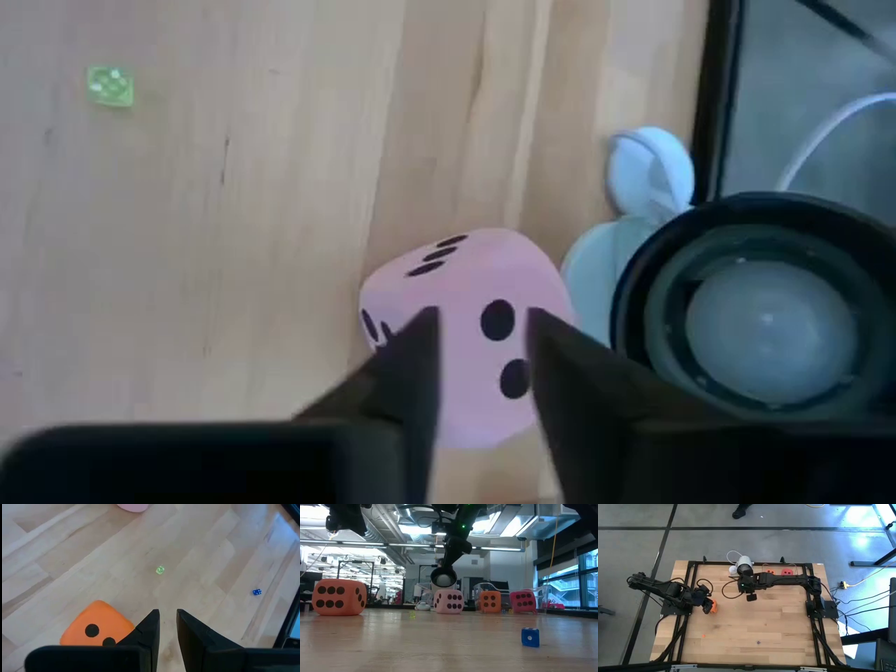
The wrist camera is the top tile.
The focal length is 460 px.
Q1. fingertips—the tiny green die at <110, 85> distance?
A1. That's about 19.9 centimeters.

